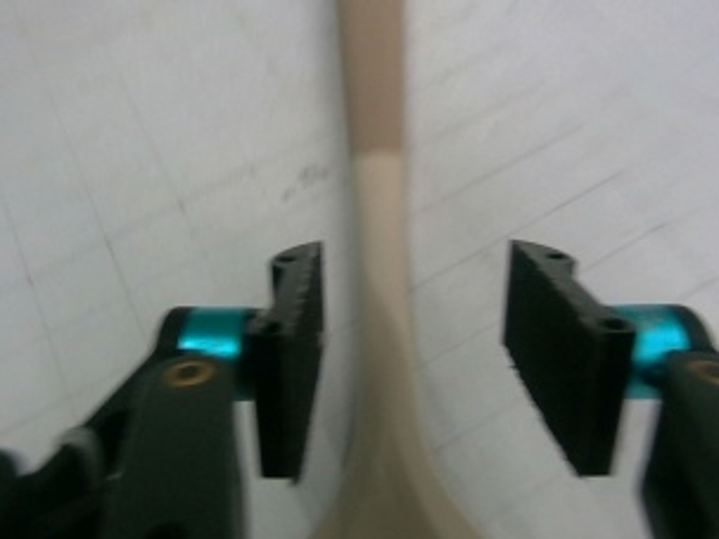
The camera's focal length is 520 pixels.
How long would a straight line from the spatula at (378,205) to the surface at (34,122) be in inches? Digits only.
4.7
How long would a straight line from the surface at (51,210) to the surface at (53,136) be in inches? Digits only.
1.1
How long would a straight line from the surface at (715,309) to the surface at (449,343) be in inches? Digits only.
2.8
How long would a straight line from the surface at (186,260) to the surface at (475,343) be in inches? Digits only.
3.3
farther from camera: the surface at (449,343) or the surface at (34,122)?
surface at (34,122)
